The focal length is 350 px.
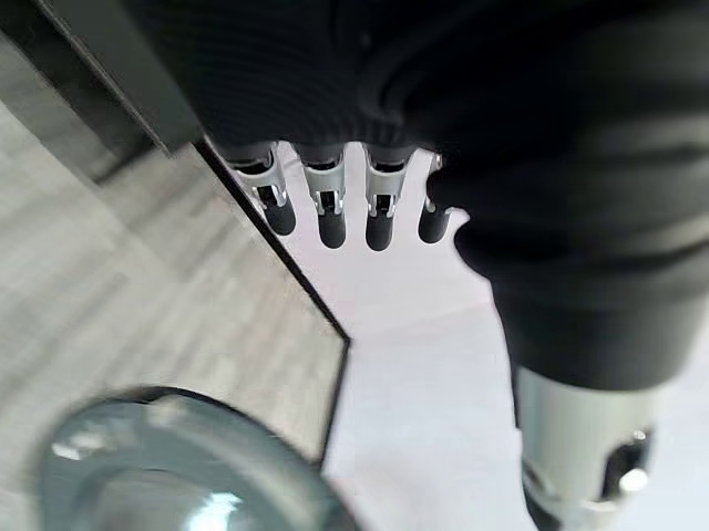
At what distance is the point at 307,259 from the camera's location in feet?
4.143

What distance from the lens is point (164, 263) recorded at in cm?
86.5

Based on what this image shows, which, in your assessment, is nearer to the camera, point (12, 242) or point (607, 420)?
point (607, 420)

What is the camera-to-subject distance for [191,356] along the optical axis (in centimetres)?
87.0

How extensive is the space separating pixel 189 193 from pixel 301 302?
570 mm

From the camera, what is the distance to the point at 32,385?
1.921 feet

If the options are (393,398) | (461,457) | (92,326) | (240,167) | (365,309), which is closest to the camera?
(240,167)

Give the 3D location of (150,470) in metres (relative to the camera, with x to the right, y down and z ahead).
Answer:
(-0.167, 0.147, 0.273)

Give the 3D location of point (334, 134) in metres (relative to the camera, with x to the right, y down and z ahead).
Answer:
(-0.007, -0.035, 0.081)

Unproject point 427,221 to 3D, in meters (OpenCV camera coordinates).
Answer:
(0.032, -0.032, 0.173)

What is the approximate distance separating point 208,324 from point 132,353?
0.206 meters

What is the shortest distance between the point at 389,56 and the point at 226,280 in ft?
3.473

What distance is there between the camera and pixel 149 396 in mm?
296

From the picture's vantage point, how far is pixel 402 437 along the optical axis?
3.407 feet

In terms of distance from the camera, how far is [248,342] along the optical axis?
106.5 centimetres

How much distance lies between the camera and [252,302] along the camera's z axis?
1111 millimetres

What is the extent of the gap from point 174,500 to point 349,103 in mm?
325

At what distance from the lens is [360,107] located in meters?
0.072

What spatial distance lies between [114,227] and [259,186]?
0.829 m

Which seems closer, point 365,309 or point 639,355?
point 639,355

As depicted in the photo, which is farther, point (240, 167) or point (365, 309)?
point (365, 309)

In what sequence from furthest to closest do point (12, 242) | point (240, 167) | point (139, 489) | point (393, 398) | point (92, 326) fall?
1. point (393, 398)
2. point (92, 326)
3. point (12, 242)
4. point (139, 489)
5. point (240, 167)

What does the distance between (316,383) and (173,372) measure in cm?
60.8
